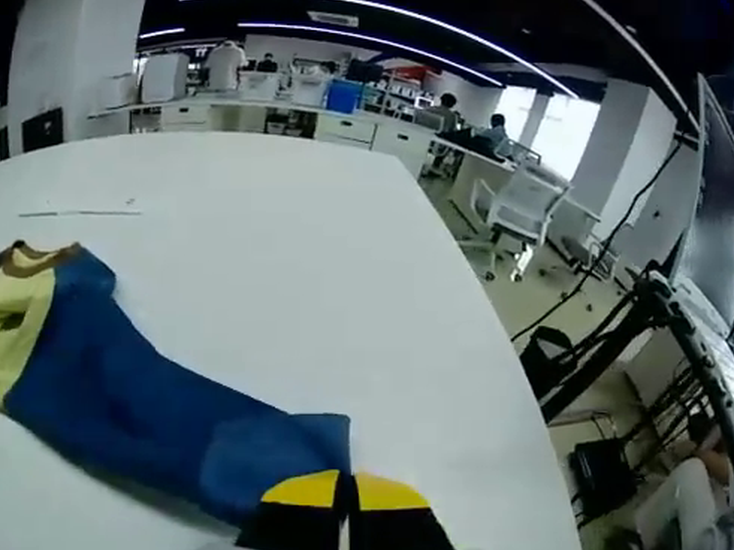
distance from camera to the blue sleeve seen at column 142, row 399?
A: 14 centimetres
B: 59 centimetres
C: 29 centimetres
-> A
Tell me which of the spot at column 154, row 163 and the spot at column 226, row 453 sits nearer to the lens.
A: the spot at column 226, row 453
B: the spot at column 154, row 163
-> A
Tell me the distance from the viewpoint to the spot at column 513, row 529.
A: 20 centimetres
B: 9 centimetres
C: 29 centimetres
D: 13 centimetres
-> D
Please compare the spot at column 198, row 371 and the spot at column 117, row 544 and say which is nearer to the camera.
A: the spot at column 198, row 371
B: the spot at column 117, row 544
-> B
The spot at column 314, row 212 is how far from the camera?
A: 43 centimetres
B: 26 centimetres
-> A
